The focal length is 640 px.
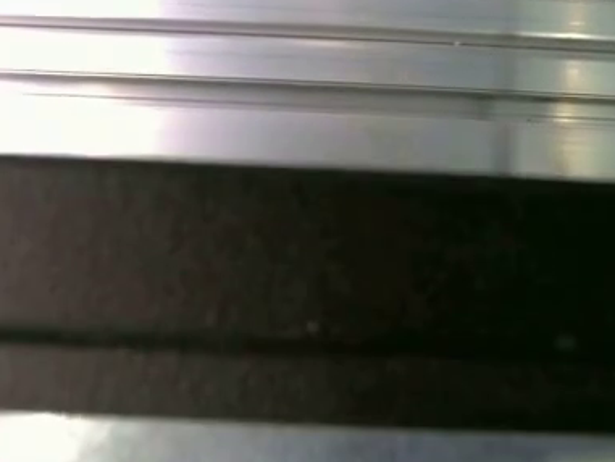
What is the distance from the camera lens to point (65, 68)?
0.685ft

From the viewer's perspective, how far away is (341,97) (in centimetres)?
20.7

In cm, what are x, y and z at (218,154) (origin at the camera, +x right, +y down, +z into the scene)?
(-2.8, -2.4, 20.7)

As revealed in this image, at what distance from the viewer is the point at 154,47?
0.684ft

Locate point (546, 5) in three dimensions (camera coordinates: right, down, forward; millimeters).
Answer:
(77, -72, 200)

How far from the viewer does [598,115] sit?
0.20 meters

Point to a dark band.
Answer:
[346, 273]

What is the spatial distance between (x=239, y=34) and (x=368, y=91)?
45mm

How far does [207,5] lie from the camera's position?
0.675 feet

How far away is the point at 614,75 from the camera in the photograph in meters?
0.20

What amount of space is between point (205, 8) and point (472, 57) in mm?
87

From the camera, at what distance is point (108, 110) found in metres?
0.21

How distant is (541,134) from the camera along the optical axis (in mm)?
202
